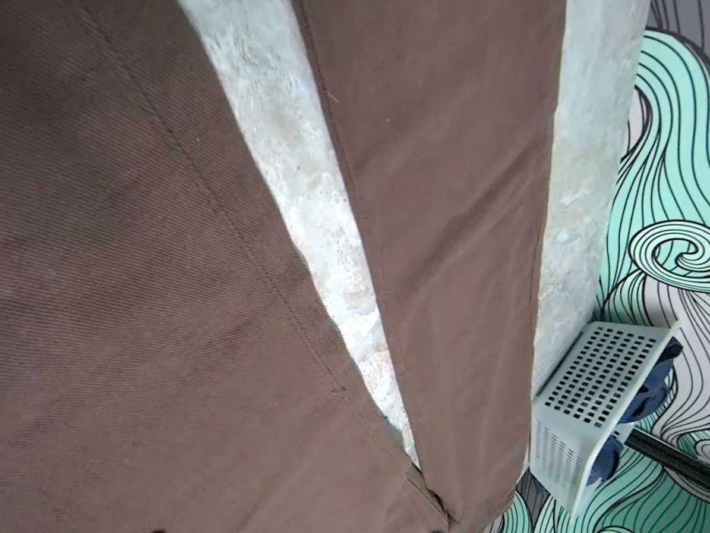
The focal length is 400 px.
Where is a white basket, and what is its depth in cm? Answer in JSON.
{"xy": [584, 401], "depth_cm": 59.5}
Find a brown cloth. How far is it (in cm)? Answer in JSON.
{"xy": [433, 36], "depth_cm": 20.8}
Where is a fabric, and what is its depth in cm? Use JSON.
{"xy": [45, 366], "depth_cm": 14.9}
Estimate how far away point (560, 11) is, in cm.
27.3
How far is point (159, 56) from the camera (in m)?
0.134
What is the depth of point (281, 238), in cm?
19.6
